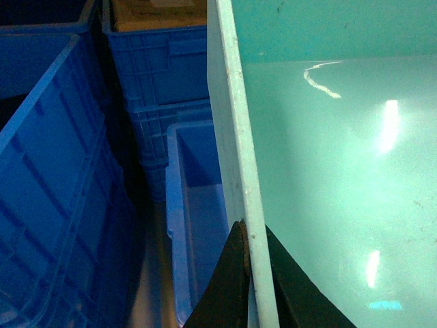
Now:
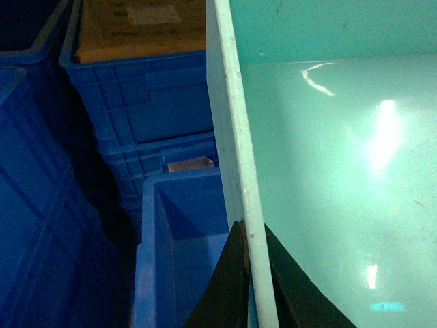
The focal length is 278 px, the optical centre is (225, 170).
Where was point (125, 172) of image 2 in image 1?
[146, 130]
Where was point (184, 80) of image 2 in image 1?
[200, 49]
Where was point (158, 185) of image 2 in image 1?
[179, 132]
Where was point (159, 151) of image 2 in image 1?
[176, 112]
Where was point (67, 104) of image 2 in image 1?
[102, 70]
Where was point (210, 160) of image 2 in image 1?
hidden
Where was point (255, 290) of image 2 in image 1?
on the gripper
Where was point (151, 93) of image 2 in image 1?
[173, 59]
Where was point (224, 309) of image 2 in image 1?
on the gripper
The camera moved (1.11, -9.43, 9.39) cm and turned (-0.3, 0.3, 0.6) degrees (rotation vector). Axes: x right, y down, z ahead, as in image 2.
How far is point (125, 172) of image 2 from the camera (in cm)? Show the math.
Same point in image 1: (146, 130)
Lens distortion: small
Corrected for the turn = (146, 130) rotated by (0.3, -0.3, -0.6) degrees = (144, 129)
Parallax in y = 129 − 172 = -43 px
Pixels from centre = 129 − 170 = -41 px
Depth = (focal length × move down − pixels from centre × move ahead) / parallax = (278 × (-9.43) − (-41) × 9.39) / (-43) = (-2621.54 − (-384.99)) / (-43) = -2236.55 / (-43) = 52.0 cm
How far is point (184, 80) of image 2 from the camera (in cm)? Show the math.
Same point in image 1: (200, 49)
Lens distortion: small
Corrected for the turn = (200, 49) rotated by (0.3, -0.3, -0.6) degrees = (197, 47)
Parallax in y = 47 − 80 = -33 px
Pixels from centre = 47 − 170 = -123 px
Depth = (focal length × move down − pixels from centre × move ahead) / parallax = (278 × (-9.43) − (-123) × 9.39) / (-33) = (-2621.54 − (-1154.97)) / (-33) = -1466.57 / (-33) = 44.4 cm
